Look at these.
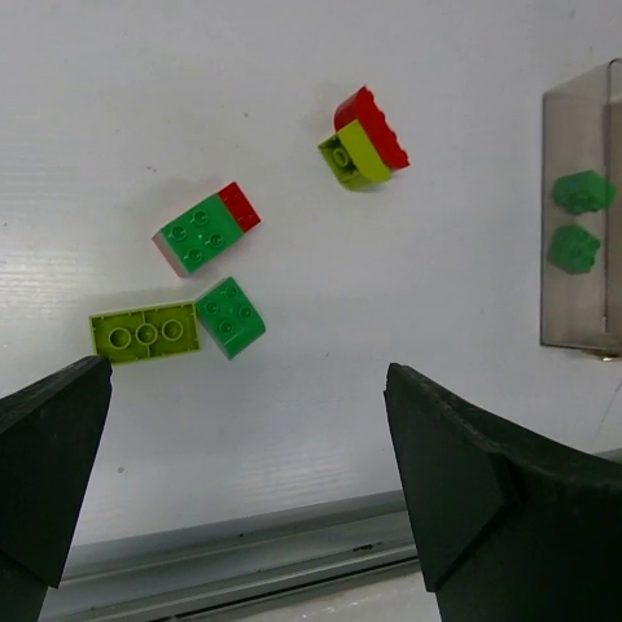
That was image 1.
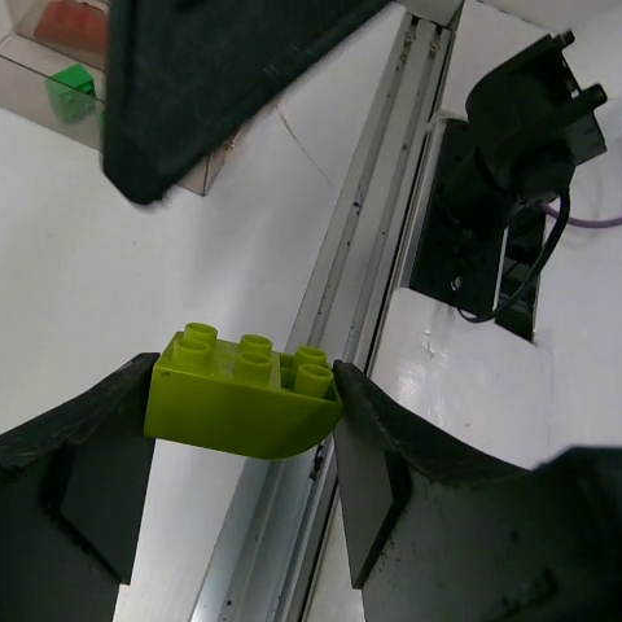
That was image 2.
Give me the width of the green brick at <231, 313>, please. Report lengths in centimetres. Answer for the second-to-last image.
3.3 centimetres.
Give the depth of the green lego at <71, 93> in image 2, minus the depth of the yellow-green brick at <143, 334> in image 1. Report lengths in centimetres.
6.0 centimetres.
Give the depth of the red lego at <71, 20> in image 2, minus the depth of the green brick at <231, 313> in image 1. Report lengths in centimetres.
10.4 centimetres.
